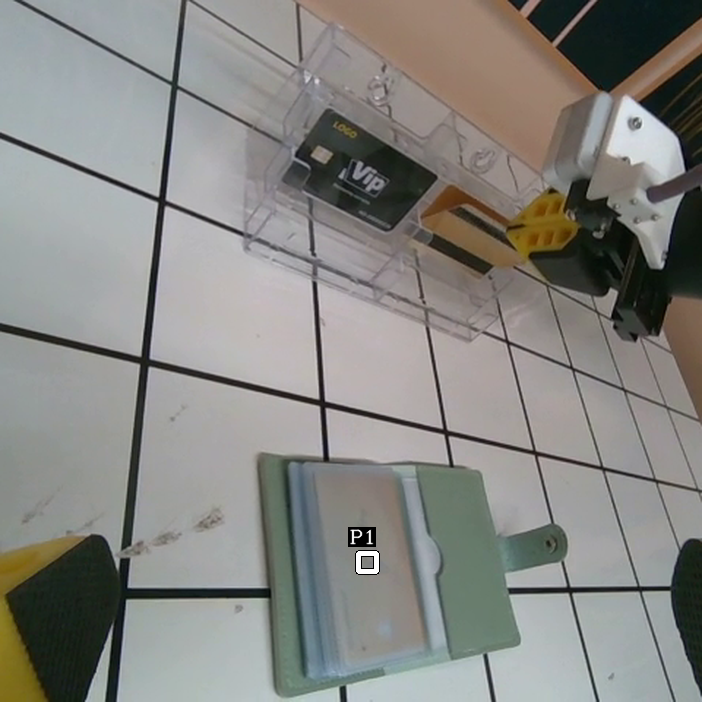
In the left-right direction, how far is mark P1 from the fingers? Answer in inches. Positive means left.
0.4
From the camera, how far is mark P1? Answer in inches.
11.1
